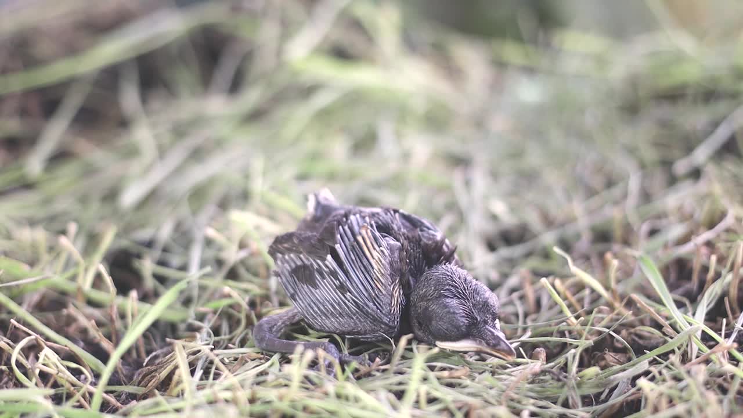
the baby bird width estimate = 3 cm
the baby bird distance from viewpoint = 18 cm
